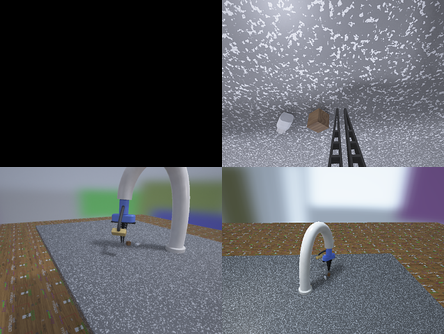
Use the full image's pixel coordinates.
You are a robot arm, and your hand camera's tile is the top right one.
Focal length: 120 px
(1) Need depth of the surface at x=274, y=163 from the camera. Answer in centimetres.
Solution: 28.7cm
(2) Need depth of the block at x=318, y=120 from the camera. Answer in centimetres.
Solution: 13.5cm
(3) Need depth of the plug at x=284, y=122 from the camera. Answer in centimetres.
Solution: 14.6cm
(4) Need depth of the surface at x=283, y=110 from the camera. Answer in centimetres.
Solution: 15.0cm
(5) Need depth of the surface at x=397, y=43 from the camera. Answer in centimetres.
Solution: 9.4cm
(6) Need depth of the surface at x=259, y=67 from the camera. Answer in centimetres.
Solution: 10.9cm
